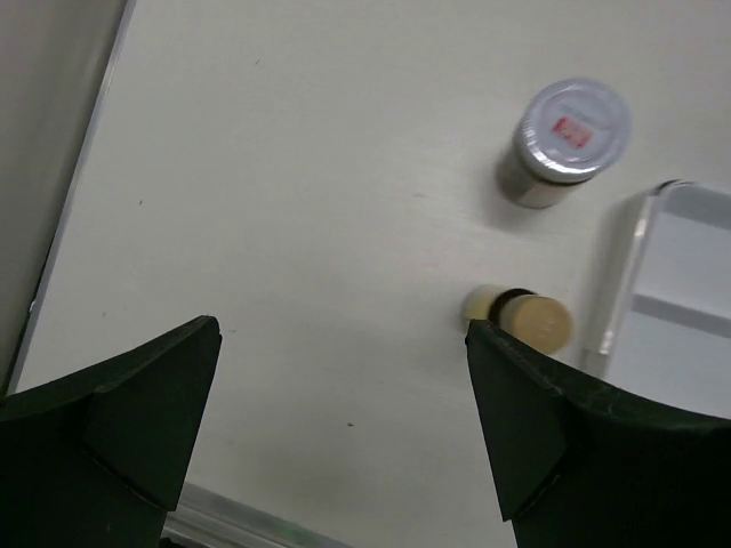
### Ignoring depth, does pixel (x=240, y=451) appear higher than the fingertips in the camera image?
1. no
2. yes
1

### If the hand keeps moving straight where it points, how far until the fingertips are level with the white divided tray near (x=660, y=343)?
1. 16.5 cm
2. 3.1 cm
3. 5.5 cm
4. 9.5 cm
4

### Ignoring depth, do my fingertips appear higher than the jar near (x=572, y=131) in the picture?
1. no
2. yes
1

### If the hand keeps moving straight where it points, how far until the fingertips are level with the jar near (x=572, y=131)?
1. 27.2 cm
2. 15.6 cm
2

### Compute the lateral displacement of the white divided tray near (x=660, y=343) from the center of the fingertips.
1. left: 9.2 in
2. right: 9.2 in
2

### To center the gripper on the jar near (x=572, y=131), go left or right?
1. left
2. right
2

